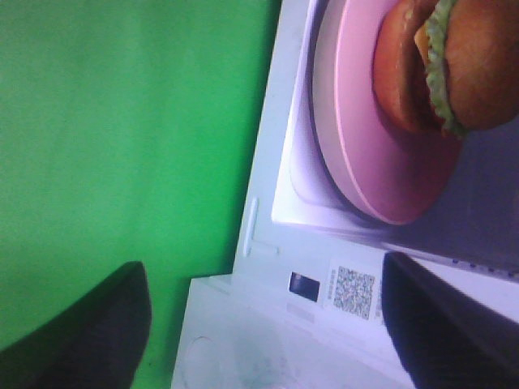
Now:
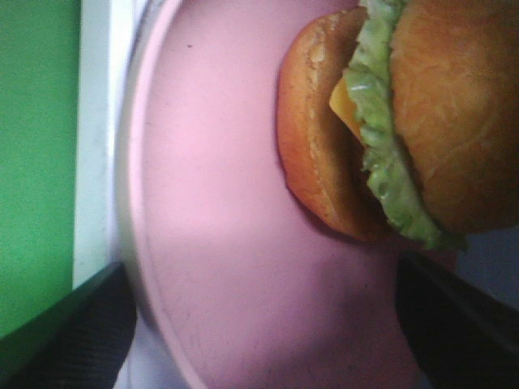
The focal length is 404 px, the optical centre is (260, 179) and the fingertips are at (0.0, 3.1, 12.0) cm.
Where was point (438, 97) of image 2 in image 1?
[468, 40]
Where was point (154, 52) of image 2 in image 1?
out of view
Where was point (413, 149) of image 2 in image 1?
[451, 66]
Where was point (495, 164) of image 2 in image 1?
[488, 78]
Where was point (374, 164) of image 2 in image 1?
[430, 71]
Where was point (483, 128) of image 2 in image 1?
[486, 58]
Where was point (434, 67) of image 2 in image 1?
[469, 25]
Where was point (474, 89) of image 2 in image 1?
[486, 38]
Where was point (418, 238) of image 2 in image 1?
[442, 117]
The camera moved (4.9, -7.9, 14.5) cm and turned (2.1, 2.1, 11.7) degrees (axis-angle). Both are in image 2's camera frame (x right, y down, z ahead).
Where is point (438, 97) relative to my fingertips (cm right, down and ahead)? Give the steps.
In image 1: (468, 40)
Lens distortion: small
With the camera's turn undone = (468, 40) rotated by (-2.1, -2.1, -11.7) degrees = (417, 22)
Shift in y = 22 - 97 = -75 px
Pixels from centre = 22 - 179 = -157 px
Depth = (focal length * move down - pixels from centre * move ahead) / shift = (404 * (-7.9) - (-157) * 14.5) / (-75) = (-3191.6 - (-2276.5)) / (-75) = -915.1 / (-75) = 12.2 cm
Right of the camera = (x - centre x) * depth / focal length = (438 - 260) * 12.2 / 404 = 5.4 cm
Down from the camera = (y - centre y) * depth / focal length = (97 - 179) * 12.2 / 404 = -2.5 cm
From the fingertips = (right, down, depth) - fingertips = (5.4, -2.5, 12.2) - (0.0, 3.1, 12.0) = (5.4, -5.6, 0.2) cm
Between the fingers? no
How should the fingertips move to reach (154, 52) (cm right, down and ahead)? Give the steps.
In image 1: out of view, so can't triangulate
Estimated depth ≈ 10.7 cm
Right of the camera = (x - centre x) * depth / focal length = (154 - 260) * 10.7 / 404 = -2.8 cm
Down from the camera = (y - centre y) * depth / focal length = (52 - 179) * 10.7 / 404 = -3.4 cm
From the fingertips = (right, down, depth) - fingertips = (-2.8, -3.4, 10.7) - (0.0, 3.1, 12.0) = (-2.8, -6.5, -1.3) cm
Between the fingers? no
